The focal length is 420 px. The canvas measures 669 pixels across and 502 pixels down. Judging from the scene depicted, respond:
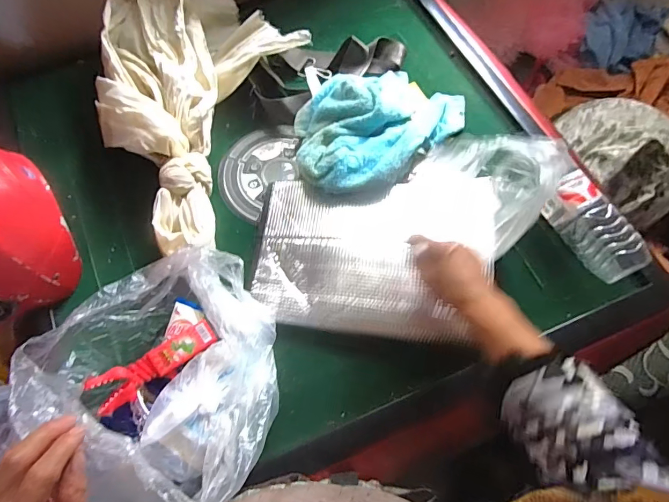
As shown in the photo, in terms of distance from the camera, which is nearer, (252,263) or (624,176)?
(252,263)

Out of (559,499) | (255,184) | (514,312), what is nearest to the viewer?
(559,499)

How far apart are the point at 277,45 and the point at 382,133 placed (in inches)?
9.26

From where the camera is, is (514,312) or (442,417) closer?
(514,312)

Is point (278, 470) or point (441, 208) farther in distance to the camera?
point (441, 208)

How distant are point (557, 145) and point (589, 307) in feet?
0.729

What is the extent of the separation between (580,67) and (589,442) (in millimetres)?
1159

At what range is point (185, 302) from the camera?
573 millimetres

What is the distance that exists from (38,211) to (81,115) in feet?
0.907

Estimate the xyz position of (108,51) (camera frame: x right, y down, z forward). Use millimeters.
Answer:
(-358, -311, 649)

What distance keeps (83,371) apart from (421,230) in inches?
18.54

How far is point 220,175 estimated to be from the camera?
2.232ft

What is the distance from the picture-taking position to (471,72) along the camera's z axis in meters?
0.793

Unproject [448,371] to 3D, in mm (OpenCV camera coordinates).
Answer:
(140, 154, 538)

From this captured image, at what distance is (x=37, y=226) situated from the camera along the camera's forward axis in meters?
0.490

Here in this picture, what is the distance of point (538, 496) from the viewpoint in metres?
0.300

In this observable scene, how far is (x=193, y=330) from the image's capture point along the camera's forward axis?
1.745ft

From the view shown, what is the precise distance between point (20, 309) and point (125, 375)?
0.196 meters

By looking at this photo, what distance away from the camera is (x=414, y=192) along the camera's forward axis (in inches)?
25.53

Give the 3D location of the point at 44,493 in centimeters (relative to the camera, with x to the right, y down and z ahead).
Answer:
(-18.9, 15.7, 24.2)

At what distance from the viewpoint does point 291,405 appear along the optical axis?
52.4 cm

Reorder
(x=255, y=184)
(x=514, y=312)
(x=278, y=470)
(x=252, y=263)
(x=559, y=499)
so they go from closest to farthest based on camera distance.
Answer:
(x=559, y=499) → (x=514, y=312) → (x=278, y=470) → (x=252, y=263) → (x=255, y=184)

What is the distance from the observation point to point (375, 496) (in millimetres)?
356
